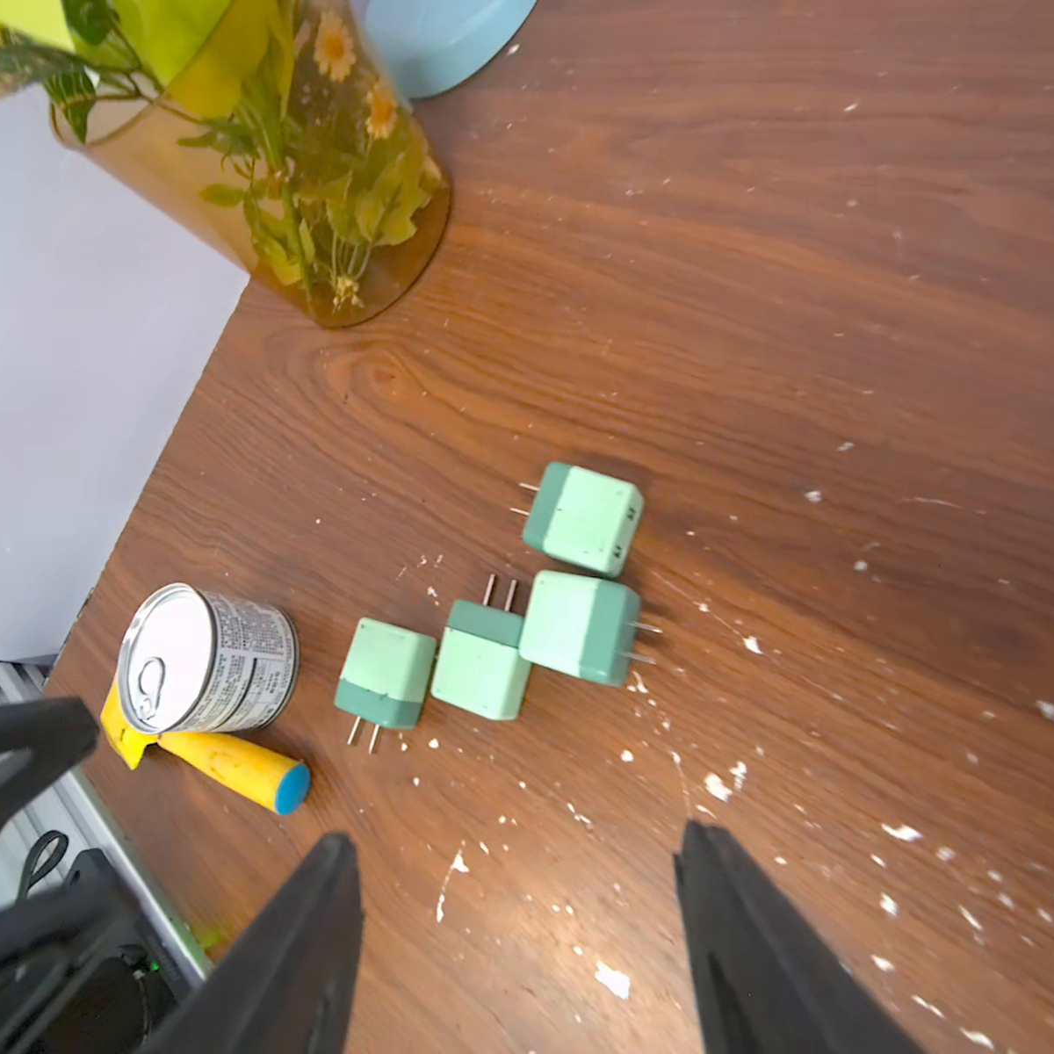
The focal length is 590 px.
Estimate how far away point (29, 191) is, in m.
0.418
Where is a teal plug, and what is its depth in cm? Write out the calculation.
Location: (388, 664)
Edge pixels: (339, 676), (423, 701)
Apparent span = √((423 - 339)² + (701 - 676)²) = 88 px
Physical span ≈ 4.7 cm
Depth = focal length · physical span / apparent span = 590 · 4.7 / 88 = 31.5 cm
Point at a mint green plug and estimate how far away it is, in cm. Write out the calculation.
Location: (581, 612)
Edge pixels: (526, 614), (634, 638)
Apparent span = √((634 - 526)² + (638 - 614)²) = 111 px
Physical span ≈ 5.1 cm
Depth = focal length · physical span / apparent span = 590 · 5.1 / 111 = 27.1 cm
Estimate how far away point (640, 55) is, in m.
0.400
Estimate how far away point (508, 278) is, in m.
0.393
